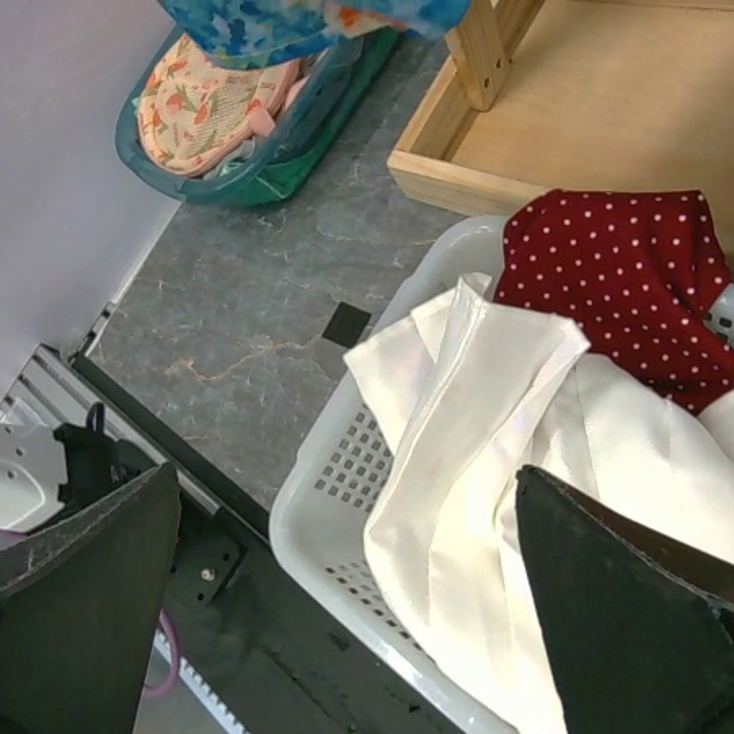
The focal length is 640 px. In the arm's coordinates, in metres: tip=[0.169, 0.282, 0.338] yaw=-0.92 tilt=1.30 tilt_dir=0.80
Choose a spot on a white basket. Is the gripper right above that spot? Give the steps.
White basket: pixel (343, 472)
Spot straight below the gripper: (579, 593)
Error right in the image: about -0.130 m
Error up in the image: about 0.079 m
Image right, in the arm's axes = (cos(yaw), sin(yaw)) = (cos(-0.92), sin(-0.92)) = (0.606, -0.796)
Image up, in the arm's axes = (-sin(yaw), cos(yaw)) = (0.796, 0.606)
Move = error right * image right + error up * image up = -0.130 * (0.606, -0.796) + 0.079 * (0.796, 0.606) = (-0.016, 0.151) m
New position = tip + move = (0.169, 0.282) + (-0.016, 0.151) = (0.153, 0.433) m
Length of the move = sqrt((-0.016)^2 + 0.151^2) = 0.152 m
Lined up (within 0.02 m)? 0.152 >= 0.02, so no
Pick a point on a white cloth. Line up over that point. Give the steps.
White cloth: pixel (488, 459)
Spot straight below the gripper: (579, 593)
Error right in the image: about -0.018 m
Error up in the image: about 0.060 m
Image right, in the arm's axes = (cos(yaw), sin(yaw)) = (cos(-0.92), sin(-0.92)) = (0.606, -0.796)
Image up, in the arm's axes = (-sin(yaw), cos(yaw)) = (0.796, 0.606)
Move = error right * image right + error up * image up = -0.018 * (0.606, -0.796) + 0.060 * (0.796, 0.606) = (0.037, 0.051) m
New position = tip + move = (0.169, 0.282) + (0.037, 0.051) = (0.206, 0.333) m
Length of the move = sqrt(0.037^2 + 0.051^2) = 0.063 m
Lined up before moving (within 0.02 m)? 0.063 >= 0.02, so no
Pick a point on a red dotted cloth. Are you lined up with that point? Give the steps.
Red dotted cloth: pixel (620, 278)
Spot straight below the gripper: (579, 593)
Error right in the image: about 0.063 m
Error up in the image: about 0.154 m
Image right, in the arm's axes = (cos(yaw), sin(yaw)) = (cos(-0.92), sin(-0.92)) = (0.606, -0.796)
Image up, in the arm's axes = (-sin(yaw), cos(yaw)) = (0.796, 0.606)
Move = error right * image right + error up * image up = 0.063 * (0.606, -0.796) + 0.154 * (0.796, 0.606) = (0.161, 0.043) m
New position = tip + move = (0.169, 0.282) + (0.161, 0.043) = (0.330, 0.325) m
Length of the move = sqrt(0.161^2 + 0.043^2) = 0.167 m
Lined up (within 0.02 m)? 0.167 >= 0.02, so no
